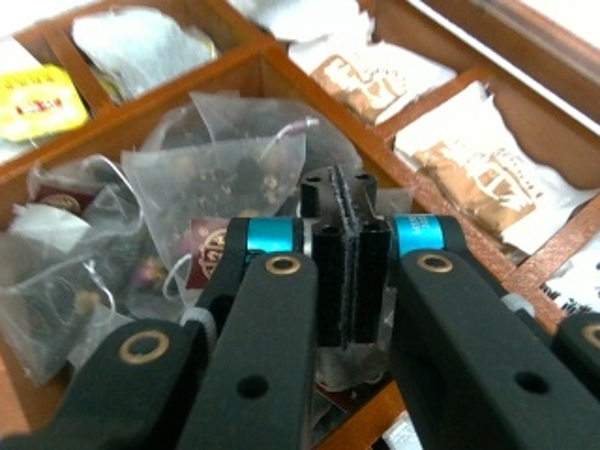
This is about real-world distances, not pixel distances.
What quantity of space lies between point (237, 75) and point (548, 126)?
0.12 m

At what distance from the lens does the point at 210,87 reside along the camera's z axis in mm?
152

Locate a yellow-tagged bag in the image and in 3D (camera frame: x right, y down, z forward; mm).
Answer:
(30, 104), at (-96, -43, 145)

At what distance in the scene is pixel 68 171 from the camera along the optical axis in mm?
136

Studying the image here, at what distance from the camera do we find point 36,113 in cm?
14.4

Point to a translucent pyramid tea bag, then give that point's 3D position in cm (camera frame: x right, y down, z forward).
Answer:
(214, 177), at (-2.7, -1.5, 12.9)

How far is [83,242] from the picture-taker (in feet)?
0.44

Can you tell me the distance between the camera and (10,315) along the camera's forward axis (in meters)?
0.12

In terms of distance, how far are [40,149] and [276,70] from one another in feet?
0.28

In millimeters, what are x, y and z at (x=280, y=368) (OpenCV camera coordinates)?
(-3, 19, 53)

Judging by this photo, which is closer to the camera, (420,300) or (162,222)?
(420,300)

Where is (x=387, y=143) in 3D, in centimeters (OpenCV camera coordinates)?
(2.9, -2.8, 13.7)

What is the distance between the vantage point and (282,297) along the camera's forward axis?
2.68 inches

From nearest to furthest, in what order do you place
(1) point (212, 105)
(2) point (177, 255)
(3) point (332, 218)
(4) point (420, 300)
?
(4) point (420, 300)
(3) point (332, 218)
(2) point (177, 255)
(1) point (212, 105)

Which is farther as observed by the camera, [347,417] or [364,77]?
[364,77]

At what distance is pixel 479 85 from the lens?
0.484ft

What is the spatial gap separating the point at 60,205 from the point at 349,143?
3.96 inches

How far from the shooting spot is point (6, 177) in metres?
0.13

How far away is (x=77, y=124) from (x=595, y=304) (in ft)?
0.58
